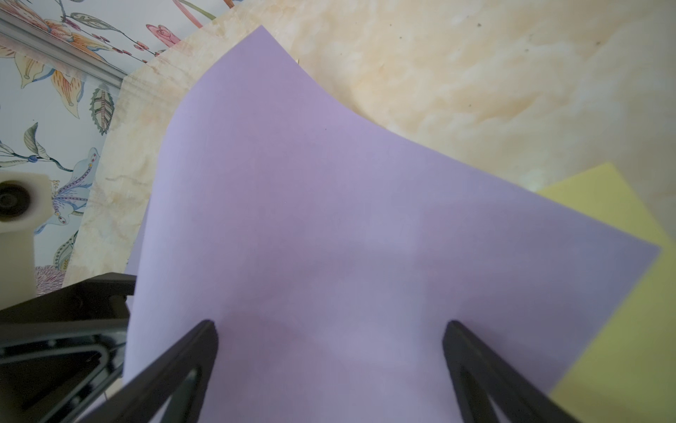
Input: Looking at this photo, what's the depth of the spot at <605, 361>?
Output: 7.3cm.
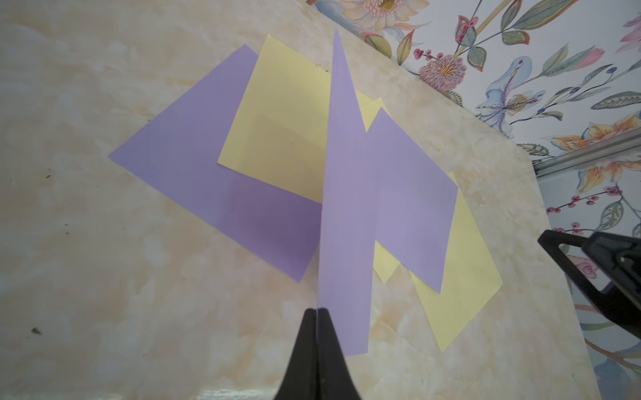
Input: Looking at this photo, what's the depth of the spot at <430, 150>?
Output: 40.4cm.
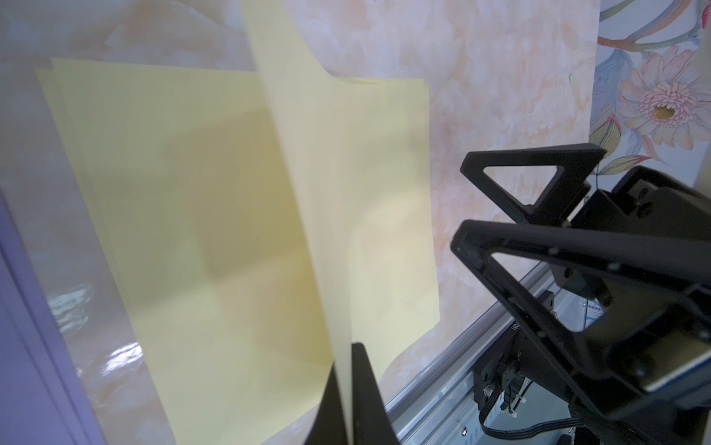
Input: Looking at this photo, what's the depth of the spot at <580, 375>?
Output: 9.6cm.
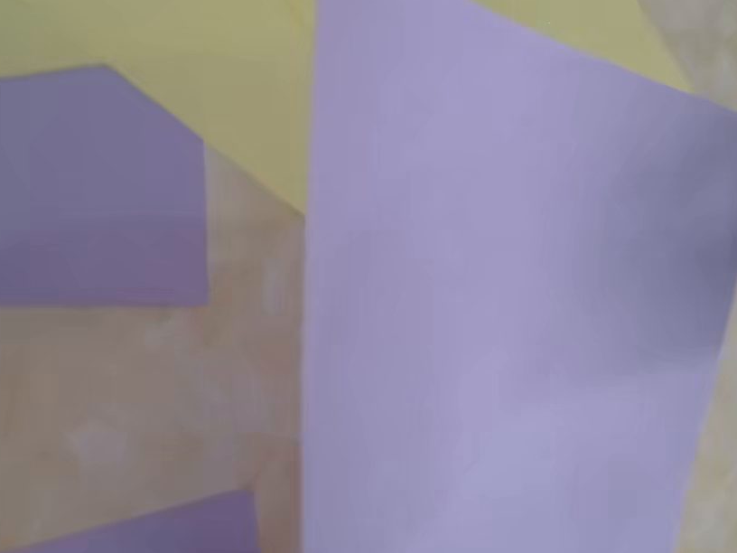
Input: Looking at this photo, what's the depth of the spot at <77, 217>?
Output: 19.6cm.
